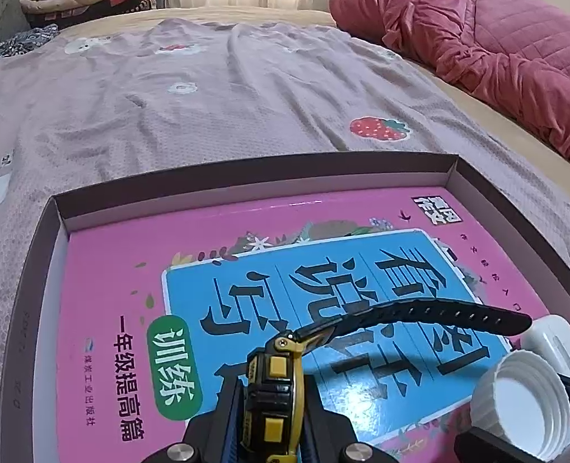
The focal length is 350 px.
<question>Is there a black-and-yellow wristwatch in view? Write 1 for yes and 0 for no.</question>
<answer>1</answer>
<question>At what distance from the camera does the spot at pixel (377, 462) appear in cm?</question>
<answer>6.5</answer>
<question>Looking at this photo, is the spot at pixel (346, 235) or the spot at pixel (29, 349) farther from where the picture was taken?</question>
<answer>spot at pixel (346, 235)</answer>
